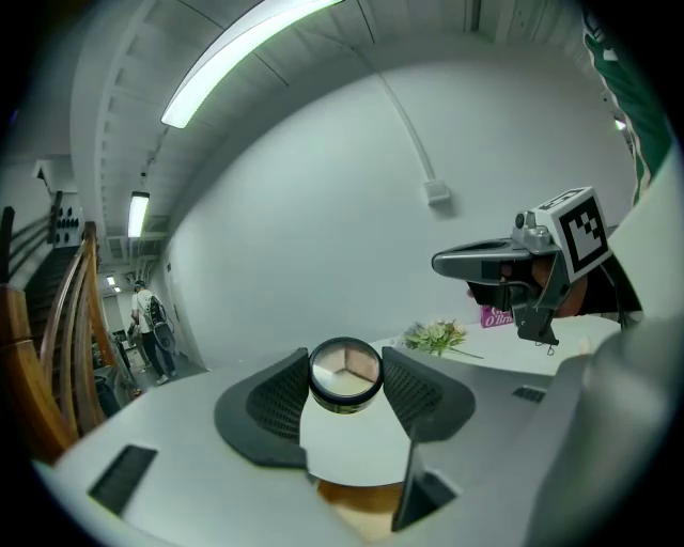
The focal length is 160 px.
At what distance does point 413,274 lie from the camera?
65.5 cm

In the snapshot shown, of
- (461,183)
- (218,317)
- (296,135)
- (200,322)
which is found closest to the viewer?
(461,183)

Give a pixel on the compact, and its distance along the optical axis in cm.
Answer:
(344, 375), 8.9 cm

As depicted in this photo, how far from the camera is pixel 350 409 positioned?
0.262 feet

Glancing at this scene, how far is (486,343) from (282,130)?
151.8 centimetres

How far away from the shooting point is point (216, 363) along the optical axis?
1.649 meters

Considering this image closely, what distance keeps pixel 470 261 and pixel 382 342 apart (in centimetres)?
62.2

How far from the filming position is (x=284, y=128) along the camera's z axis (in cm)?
80.1

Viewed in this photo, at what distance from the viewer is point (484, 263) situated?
0.448ft

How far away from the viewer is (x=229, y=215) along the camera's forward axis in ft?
3.564

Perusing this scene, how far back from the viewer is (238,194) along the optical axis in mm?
1017

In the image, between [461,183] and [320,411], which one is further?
[461,183]

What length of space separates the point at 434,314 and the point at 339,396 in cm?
69.6

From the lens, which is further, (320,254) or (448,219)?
(320,254)

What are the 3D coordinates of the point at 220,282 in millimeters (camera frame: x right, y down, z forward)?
(-1104, 96, 1248)

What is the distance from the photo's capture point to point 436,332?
1.756 ft

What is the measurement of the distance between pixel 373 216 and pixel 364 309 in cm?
43.6

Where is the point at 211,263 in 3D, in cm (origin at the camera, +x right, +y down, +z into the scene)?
(-126.2, -8.3, 128.7)
